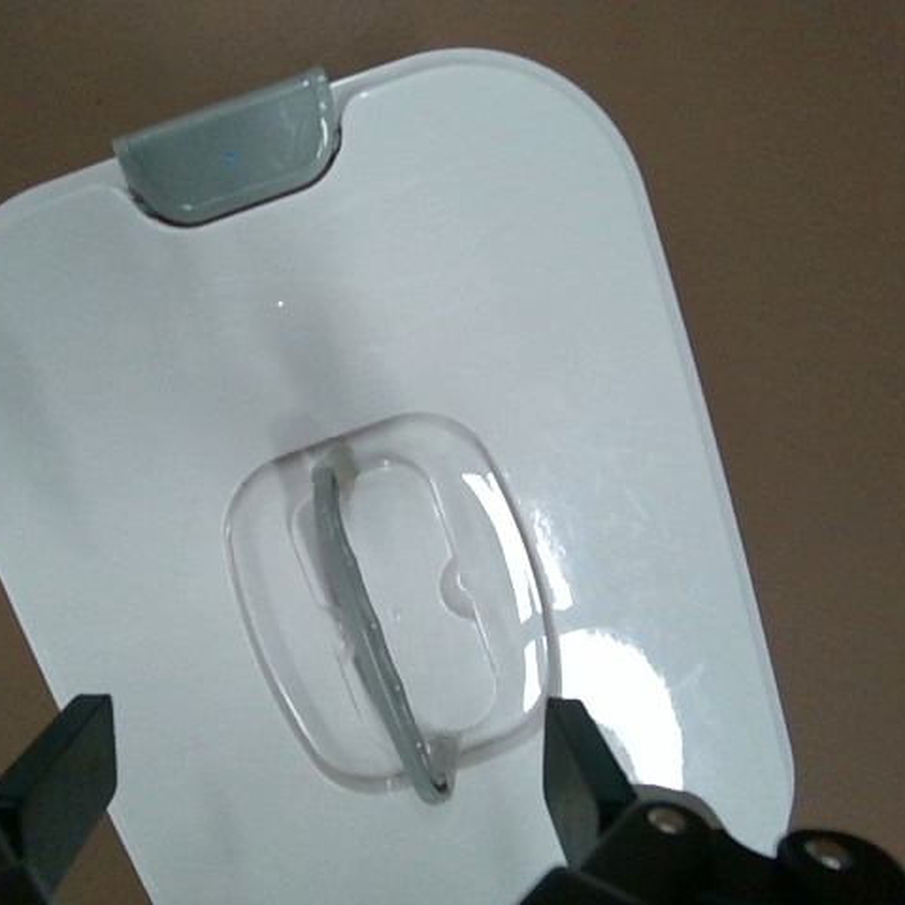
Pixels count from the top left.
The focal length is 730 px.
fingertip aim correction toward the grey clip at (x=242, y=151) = left: 2.8cm and up: 14.6cm
